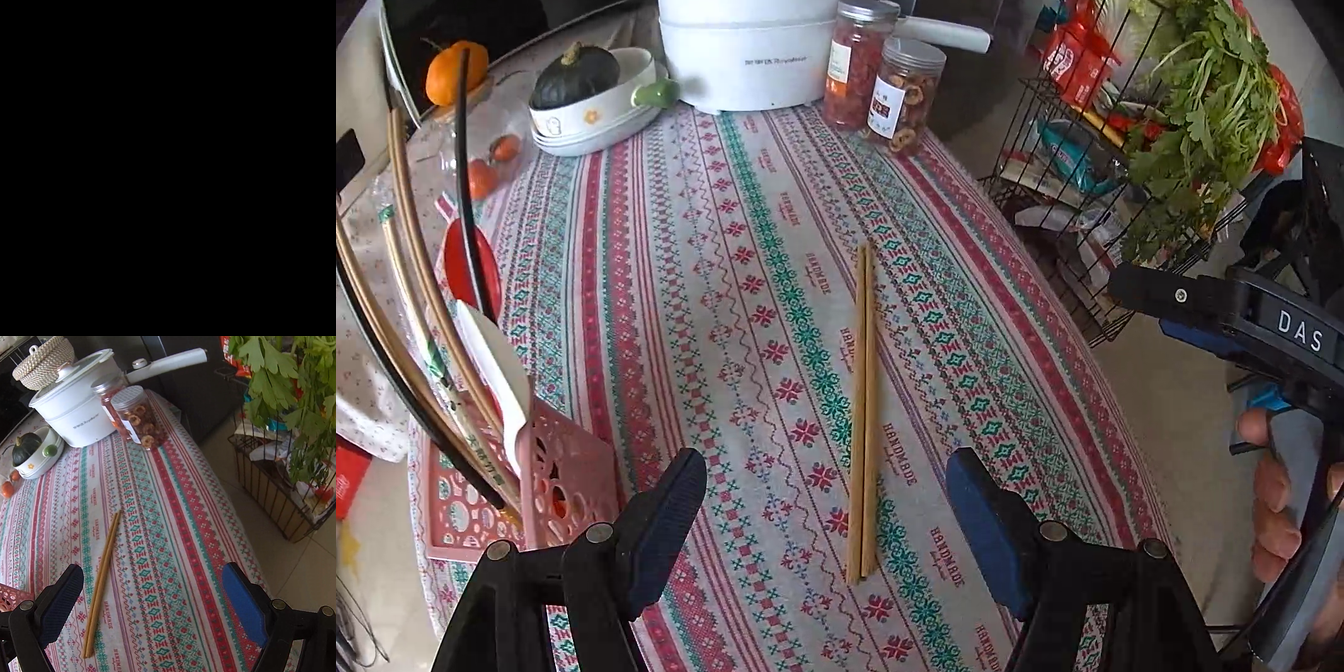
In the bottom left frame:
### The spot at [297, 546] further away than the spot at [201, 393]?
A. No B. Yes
A

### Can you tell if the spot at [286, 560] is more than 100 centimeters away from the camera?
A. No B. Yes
A

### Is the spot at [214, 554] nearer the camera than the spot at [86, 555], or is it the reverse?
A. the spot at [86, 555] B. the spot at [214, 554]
B

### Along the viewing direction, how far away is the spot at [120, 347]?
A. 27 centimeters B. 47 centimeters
B

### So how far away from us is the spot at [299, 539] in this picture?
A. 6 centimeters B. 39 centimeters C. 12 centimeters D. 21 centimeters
B

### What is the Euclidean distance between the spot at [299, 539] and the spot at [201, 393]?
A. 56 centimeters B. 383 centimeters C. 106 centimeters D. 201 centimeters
A

